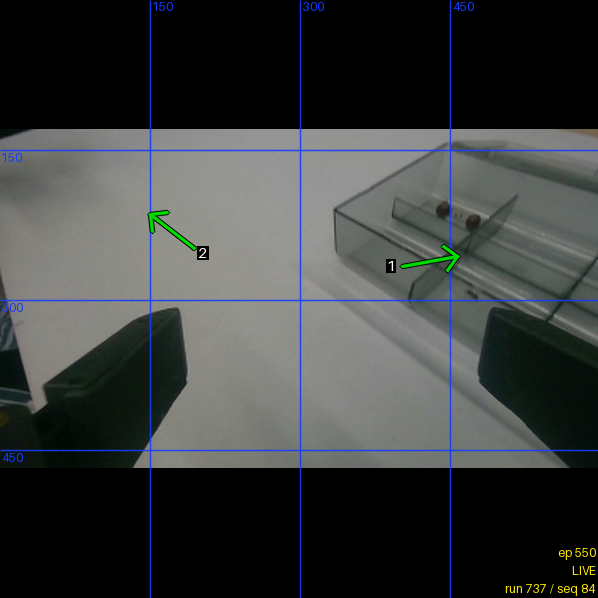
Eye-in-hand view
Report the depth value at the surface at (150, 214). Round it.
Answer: About 11 in
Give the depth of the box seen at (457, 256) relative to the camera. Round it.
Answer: About 7 in
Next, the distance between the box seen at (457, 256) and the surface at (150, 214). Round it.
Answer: About 10 in
